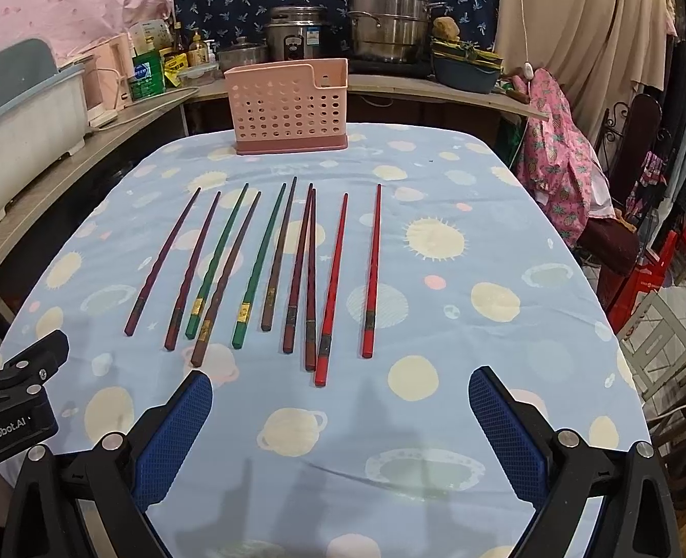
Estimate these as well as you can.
Looking at the table at (x=519, y=351) and the pink perforated utensil holder at (x=288, y=110), the one further back is the pink perforated utensil holder.
Between the spot at (x=92, y=152) and the spot at (x=146, y=292), the greater distance from the camera belongs to the spot at (x=92, y=152).
The spot at (x=541, y=169) has a depth from the camera of 85.9 centimeters.
